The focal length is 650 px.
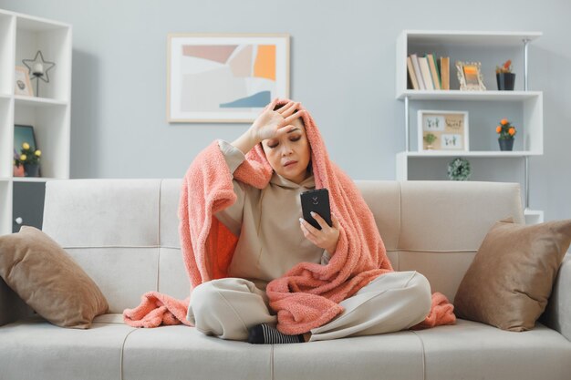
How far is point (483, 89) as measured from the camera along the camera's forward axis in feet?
12.0

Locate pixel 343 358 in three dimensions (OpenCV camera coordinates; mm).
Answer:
(157, 457, 1750)

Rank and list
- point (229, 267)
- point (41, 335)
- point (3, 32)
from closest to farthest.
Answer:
point (41, 335) < point (229, 267) < point (3, 32)

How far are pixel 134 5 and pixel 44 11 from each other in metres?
0.54

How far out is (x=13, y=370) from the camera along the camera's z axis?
1801 millimetres

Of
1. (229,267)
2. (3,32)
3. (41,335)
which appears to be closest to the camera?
(41,335)

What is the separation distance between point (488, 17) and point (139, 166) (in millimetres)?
2226

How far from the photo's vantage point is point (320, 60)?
3770mm

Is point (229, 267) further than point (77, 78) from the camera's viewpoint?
No

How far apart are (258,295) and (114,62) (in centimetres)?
234

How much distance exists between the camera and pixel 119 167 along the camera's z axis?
12.4ft

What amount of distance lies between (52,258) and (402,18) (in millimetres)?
2546

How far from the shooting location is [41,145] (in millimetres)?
3740

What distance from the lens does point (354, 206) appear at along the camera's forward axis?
88.6 inches

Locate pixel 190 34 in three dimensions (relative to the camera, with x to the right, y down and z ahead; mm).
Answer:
(-554, -907, 3756)

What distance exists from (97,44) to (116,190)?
5.69ft

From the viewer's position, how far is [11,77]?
3434 millimetres

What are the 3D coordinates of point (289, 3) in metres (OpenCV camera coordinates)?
(0.02, -1.09, 3.77)

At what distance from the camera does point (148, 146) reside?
3.79m

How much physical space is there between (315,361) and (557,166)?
8.64 feet

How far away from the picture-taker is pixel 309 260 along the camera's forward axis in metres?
2.16

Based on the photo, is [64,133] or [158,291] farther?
[64,133]

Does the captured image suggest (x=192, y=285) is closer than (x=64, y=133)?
Yes
